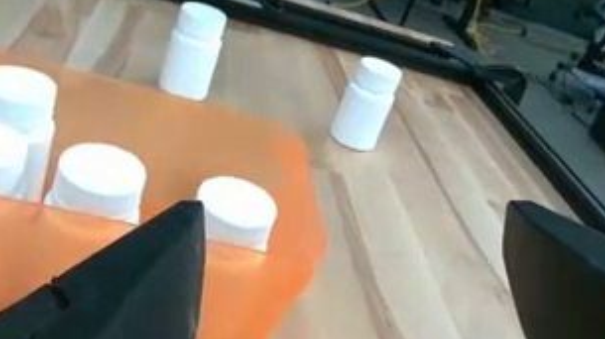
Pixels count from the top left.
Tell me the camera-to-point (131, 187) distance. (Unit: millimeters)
about 262 mm
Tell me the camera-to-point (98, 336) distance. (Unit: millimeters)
about 65 mm
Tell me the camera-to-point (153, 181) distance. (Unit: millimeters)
about 378 mm
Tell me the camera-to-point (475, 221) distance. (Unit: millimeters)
about 498 mm
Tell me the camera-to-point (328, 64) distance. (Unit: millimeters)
about 696 mm
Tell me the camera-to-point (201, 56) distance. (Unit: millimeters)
about 497 mm
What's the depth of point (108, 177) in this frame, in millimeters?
about 262 mm
